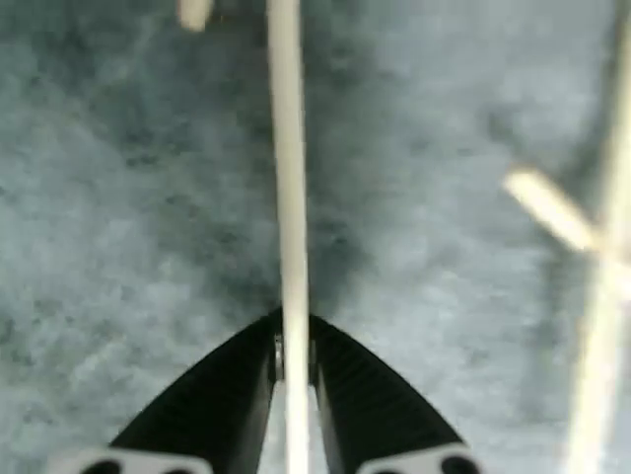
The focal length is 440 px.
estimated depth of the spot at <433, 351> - 0.127m
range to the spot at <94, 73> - 0.101m
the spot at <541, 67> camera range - 0.100m
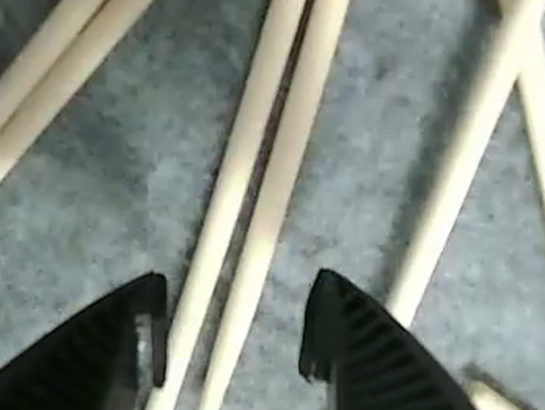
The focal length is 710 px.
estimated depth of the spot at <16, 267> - 0.133m
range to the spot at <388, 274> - 0.142m
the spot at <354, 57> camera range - 0.125m
